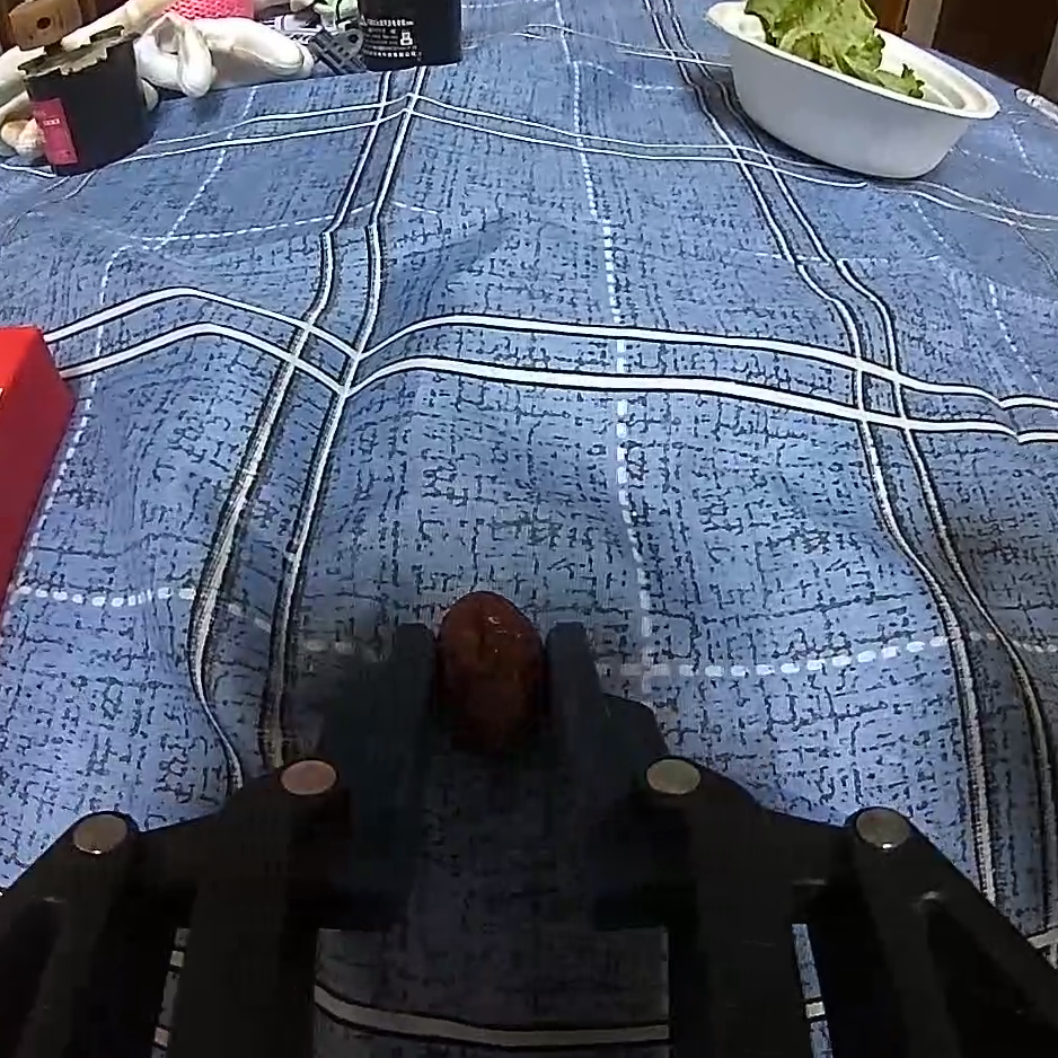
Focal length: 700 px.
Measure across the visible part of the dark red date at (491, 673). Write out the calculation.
Physical size: about 2.8 cm
Edge pixels: (486, 591), (496, 751)
Size in the image = sqrt((496 - 486)^2 + (751 - 591)^2) = 160 px
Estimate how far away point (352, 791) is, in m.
0.077
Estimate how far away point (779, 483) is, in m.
0.151
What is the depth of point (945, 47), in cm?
306.6
